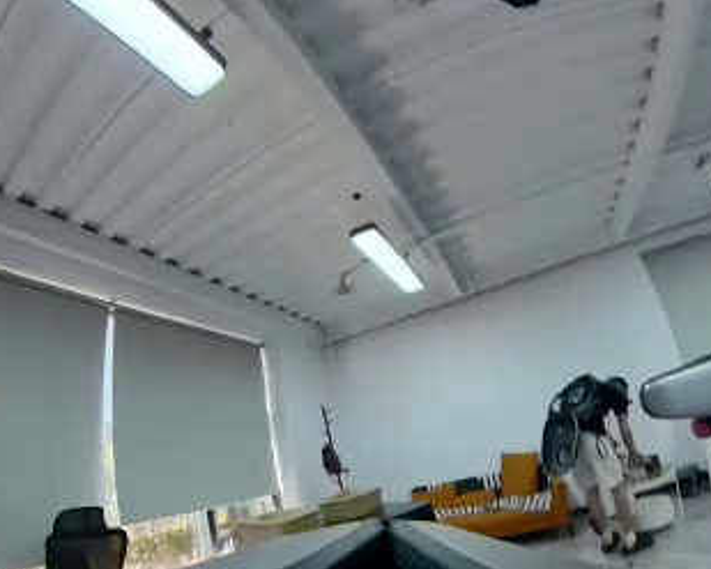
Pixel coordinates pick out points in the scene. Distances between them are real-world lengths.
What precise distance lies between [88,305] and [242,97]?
5.736 feet

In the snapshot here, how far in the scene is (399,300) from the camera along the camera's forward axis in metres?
4.006

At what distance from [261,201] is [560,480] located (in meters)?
3.427

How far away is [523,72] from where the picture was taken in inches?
65.81

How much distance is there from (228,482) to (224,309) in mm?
1535

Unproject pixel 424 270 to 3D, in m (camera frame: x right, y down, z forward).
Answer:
(0.694, -0.150, 3.489)

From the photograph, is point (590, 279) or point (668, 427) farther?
point (590, 279)

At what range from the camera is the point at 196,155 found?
1864 millimetres

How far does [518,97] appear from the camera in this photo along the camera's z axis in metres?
1.813

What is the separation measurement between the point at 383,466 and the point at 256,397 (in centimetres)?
163.3

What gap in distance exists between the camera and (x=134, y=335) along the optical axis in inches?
94.70

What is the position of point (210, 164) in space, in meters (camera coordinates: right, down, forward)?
(-0.825, -0.705, 1.946)

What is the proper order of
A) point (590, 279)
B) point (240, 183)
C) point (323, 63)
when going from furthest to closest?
point (590, 279)
point (240, 183)
point (323, 63)

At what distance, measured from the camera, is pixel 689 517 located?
1570 mm

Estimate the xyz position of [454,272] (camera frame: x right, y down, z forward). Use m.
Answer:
(1.045, -0.141, 3.621)

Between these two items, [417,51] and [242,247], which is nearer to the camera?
[417,51]

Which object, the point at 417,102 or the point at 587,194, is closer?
the point at 417,102

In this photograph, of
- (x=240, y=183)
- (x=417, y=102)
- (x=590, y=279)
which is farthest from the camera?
(x=590, y=279)

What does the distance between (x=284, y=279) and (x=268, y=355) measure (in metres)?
0.918

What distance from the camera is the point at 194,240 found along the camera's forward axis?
8.146ft

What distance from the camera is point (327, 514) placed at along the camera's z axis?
2.010 feet

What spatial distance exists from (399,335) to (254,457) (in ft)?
6.978

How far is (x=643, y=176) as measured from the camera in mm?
2222
